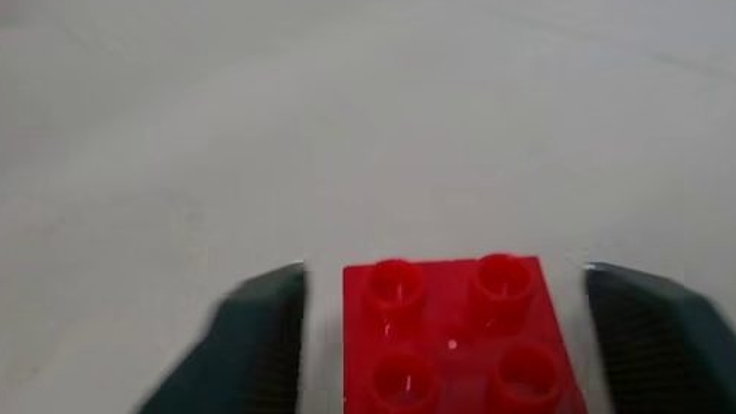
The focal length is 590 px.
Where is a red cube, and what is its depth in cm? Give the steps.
Location: (458, 387)
Edges: (344, 408), (582, 393)
Apparent span = √((582 − 344)² + (408 − 393)²) = 238 px
Real span ≈ 3.2 cm
Depth = focal length × real span ÷ apparent span = 590 × 3.2 ÷ 238 = 7.9 cm
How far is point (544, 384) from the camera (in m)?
0.081
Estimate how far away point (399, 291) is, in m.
0.090
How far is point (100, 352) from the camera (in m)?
0.121
